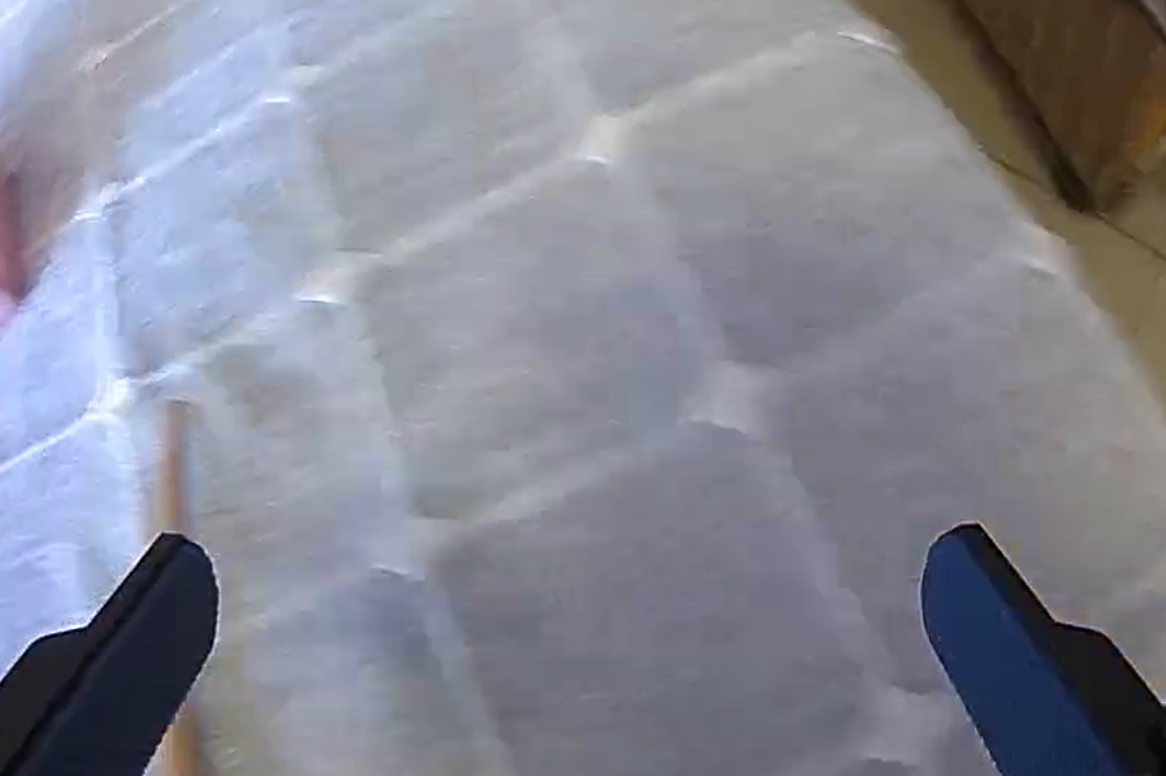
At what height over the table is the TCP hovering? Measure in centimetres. approx. 3.8 cm
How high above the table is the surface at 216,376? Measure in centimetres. approx. 0.0 cm
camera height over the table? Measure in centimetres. approx. 16.6 cm
